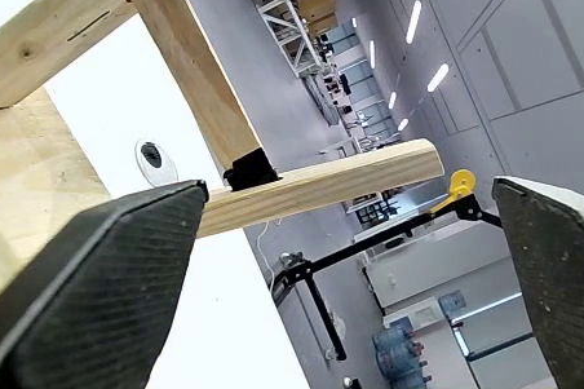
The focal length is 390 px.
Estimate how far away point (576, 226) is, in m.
0.07
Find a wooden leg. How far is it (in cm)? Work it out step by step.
Location: (166, 12)
Opposite edges: (176, 79), (216, 58)
Size in pixels = √((216 − 176)² + (79 − 58)²) = 45 px
Physical size ≈ 2.4 cm
Distance from the camera = focal length × physical size ÷ size in pixels = 390 × 2.4 ÷ 45 = 20.8 cm
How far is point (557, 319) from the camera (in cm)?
7.5
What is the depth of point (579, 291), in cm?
6.7
